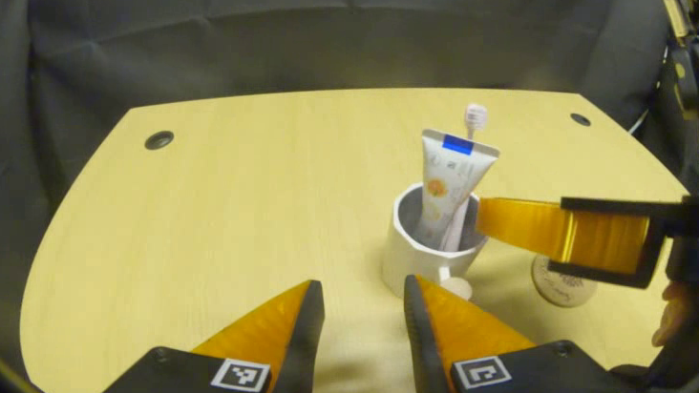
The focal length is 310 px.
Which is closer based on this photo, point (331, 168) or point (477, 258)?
point (477, 258)

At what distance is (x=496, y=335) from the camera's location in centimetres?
9.6

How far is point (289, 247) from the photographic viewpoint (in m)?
0.31

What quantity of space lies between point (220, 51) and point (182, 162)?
12.07 inches

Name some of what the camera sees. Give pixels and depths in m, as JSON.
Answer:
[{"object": "toothbrush", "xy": [476, 116], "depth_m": 0.221}, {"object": "coaster", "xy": [561, 286], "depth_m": 0.262}, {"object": "cup", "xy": [422, 256], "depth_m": 0.209}, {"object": "tabletop", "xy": [209, 228], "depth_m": 0.321}]

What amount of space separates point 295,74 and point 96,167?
0.45 metres

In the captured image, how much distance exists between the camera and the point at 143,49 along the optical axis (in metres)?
0.48

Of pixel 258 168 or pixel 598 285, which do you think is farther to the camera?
pixel 258 168

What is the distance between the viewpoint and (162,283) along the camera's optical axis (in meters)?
0.26

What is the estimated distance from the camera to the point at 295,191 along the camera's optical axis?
36.9cm

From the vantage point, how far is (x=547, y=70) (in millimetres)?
614

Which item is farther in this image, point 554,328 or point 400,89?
point 400,89

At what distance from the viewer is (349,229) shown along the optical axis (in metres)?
0.33

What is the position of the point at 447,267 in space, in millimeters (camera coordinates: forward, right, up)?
(210, 70, -60)

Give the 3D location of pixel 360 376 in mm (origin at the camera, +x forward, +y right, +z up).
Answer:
(211, 8, -170)

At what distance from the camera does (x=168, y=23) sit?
45.5 cm

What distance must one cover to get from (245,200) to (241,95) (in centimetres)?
33.5

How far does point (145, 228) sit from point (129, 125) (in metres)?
0.33
